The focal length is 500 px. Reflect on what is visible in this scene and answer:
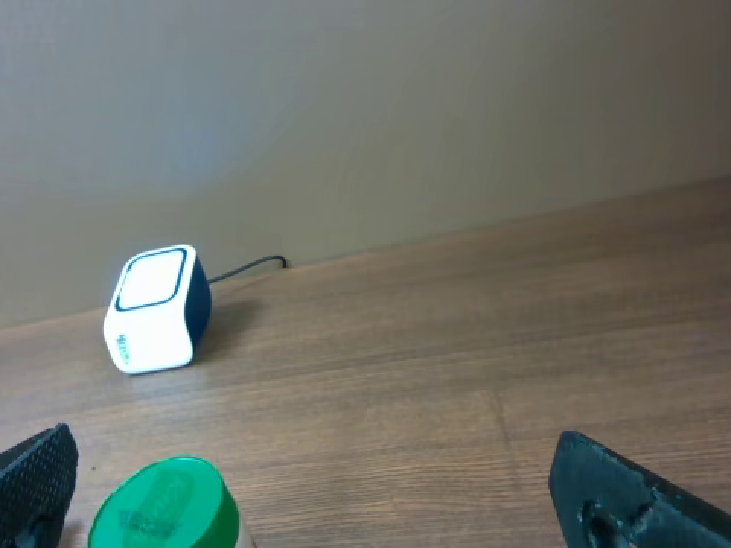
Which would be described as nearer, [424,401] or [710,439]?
[710,439]

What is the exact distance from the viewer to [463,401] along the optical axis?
365 mm

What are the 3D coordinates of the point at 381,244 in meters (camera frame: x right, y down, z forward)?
(0.018, -0.038, 0.632)

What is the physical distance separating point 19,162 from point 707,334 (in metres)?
0.722

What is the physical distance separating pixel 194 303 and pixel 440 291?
255 mm

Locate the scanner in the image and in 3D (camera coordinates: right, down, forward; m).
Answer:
(156, 311), at (-0.207, 0.037, 0.469)

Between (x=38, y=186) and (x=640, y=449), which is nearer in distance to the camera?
(x=640, y=449)

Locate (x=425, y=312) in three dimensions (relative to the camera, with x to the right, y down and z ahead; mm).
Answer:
(56, 37, 482)

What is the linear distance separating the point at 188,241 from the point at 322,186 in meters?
0.190

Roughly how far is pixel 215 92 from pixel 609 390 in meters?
0.477

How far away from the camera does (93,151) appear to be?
56.5 centimetres

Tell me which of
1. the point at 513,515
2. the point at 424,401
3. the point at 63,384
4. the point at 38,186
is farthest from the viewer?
the point at 38,186

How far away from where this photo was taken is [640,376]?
35.5cm

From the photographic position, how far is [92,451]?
394 mm

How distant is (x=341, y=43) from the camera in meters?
0.524

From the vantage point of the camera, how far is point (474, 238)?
1.979 feet

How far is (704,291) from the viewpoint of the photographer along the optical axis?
0.424 meters

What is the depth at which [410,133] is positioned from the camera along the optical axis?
0.570 m
